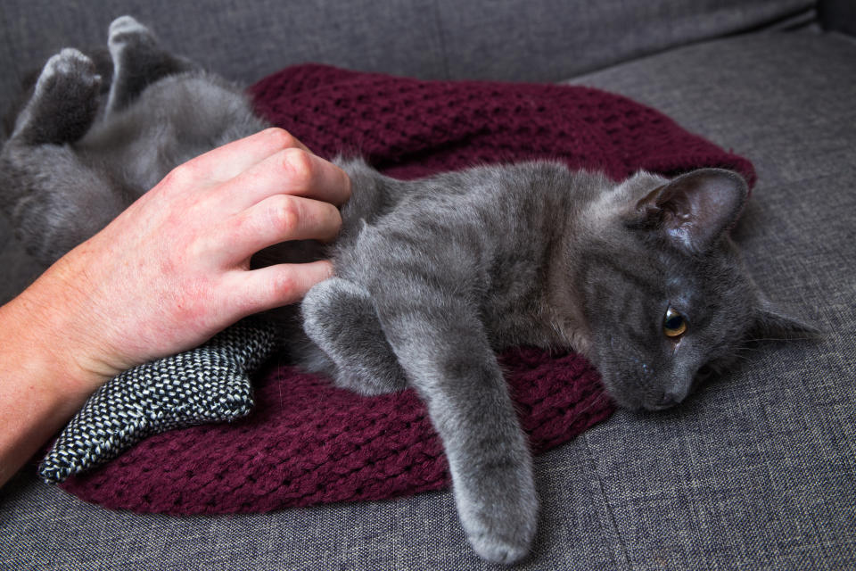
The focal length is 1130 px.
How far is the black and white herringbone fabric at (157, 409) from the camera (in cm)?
52.1
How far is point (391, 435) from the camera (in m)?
0.551
